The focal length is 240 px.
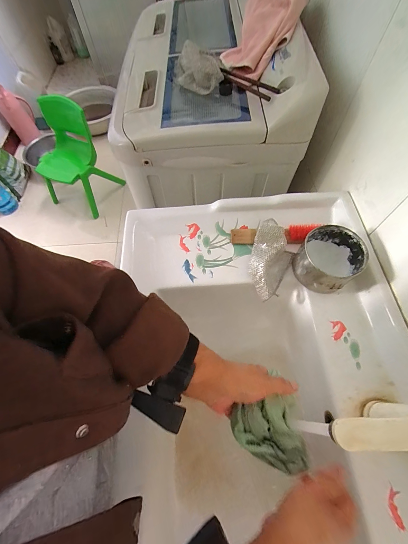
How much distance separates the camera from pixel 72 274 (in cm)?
23.8

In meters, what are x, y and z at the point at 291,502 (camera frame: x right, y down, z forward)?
(0.094, 0.247, 0.257)

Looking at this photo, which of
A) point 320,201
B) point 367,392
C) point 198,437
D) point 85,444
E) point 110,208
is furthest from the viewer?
point 110,208

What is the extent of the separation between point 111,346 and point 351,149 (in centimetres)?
56.8

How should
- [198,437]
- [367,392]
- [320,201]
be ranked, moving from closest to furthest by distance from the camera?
[367,392], [198,437], [320,201]

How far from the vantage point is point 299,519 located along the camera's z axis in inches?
9.50

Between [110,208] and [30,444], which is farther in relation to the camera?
[110,208]

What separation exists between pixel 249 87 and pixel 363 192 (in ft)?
1.094

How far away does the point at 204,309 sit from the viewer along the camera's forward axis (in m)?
0.462

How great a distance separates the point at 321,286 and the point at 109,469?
1.280 feet

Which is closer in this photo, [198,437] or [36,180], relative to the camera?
[198,437]

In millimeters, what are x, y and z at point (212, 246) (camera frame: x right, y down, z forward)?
(17, -53, 497)

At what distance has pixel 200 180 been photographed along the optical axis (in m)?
0.603

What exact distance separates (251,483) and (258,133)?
64.3cm

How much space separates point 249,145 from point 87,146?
1.635 metres

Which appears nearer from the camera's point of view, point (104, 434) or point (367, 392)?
point (104, 434)

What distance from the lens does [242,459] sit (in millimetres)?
431

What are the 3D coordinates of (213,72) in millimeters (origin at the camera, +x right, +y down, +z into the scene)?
(21, -425, 511)

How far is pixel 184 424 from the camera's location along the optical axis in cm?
45.2

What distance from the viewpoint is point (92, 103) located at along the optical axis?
203.9 centimetres

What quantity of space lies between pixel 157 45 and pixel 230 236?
2.139 feet

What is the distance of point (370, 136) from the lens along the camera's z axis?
444mm

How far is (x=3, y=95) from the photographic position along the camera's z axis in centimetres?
165.6
